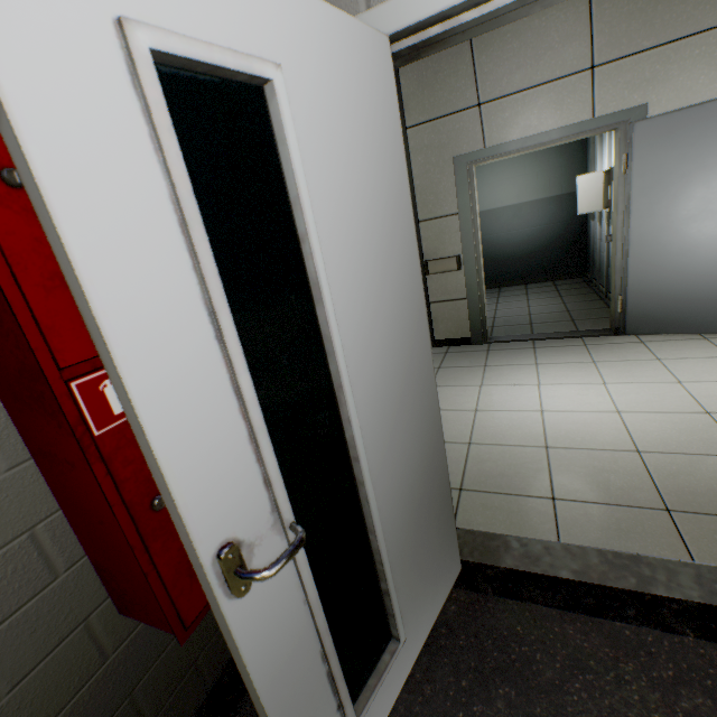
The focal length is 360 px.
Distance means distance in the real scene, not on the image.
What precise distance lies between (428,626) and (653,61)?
4.67 meters

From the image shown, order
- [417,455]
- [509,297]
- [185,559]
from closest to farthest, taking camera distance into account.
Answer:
[185,559] → [417,455] → [509,297]

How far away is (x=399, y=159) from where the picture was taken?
3.68 ft

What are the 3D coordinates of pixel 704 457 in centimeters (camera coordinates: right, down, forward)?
(198, 57, 206)

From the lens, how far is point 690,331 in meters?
3.58

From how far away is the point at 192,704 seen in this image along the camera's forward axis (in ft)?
4.39

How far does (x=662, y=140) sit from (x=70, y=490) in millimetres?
4727

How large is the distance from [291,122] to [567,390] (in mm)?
3103

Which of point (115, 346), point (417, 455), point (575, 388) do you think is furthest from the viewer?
point (575, 388)

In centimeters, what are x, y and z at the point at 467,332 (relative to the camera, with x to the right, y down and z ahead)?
(140, -34, 461)

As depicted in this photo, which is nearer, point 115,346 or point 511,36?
point 115,346

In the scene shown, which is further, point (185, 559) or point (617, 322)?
point (617, 322)

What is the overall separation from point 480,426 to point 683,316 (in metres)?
2.58

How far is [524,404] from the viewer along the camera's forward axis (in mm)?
2980

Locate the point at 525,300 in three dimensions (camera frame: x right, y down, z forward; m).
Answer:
(2.91, -1.00, 6.22)

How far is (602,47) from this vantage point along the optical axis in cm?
323

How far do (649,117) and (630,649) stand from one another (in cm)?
417

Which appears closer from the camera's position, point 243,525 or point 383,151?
point 243,525

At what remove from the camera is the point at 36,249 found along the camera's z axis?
29.1 inches

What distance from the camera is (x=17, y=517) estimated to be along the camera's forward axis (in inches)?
35.9

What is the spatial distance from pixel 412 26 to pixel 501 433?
7.89ft

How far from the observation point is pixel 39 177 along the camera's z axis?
47 cm

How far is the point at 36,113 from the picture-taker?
18.3 inches
